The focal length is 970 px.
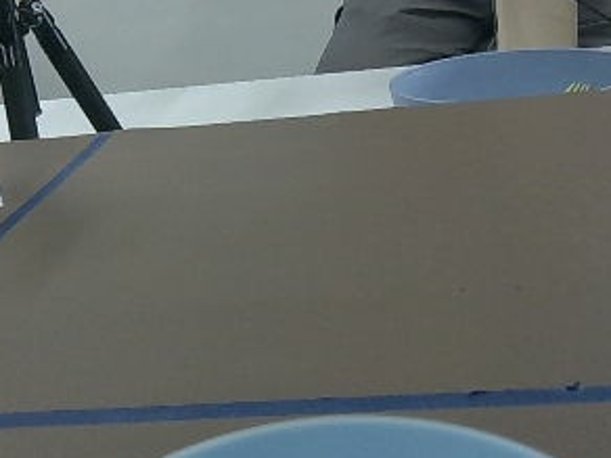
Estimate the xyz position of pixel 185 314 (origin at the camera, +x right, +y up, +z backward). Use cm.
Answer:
(-4.9, -3.5, -39.3)

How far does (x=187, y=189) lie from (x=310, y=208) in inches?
3.58

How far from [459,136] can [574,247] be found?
195 millimetres

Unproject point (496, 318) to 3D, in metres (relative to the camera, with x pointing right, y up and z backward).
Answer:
(0.070, -0.033, -0.359)

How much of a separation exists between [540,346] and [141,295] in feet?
0.561

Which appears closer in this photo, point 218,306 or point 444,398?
point 444,398

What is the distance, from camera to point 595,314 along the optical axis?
1.161ft

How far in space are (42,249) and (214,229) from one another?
0.286 feet

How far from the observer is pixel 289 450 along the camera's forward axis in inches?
7.61

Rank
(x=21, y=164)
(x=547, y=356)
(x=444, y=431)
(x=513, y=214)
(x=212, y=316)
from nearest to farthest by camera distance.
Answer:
(x=444, y=431) < (x=547, y=356) < (x=212, y=316) < (x=513, y=214) < (x=21, y=164)

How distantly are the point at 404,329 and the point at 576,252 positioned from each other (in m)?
0.096

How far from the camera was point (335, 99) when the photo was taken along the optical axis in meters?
1.198

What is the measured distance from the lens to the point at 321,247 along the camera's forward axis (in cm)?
44.4

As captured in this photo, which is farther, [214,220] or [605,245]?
[214,220]

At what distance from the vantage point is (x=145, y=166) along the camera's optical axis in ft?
1.998

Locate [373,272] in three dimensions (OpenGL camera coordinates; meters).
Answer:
(0.029, -0.019, -0.411)

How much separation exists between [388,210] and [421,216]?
0.77 inches

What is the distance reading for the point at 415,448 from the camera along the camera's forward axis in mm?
192

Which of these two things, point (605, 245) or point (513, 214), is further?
point (513, 214)

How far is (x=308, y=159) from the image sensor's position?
58.2 cm

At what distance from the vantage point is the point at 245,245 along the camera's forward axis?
458 mm

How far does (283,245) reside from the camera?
0.452m

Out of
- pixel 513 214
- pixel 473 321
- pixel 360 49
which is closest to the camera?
pixel 473 321
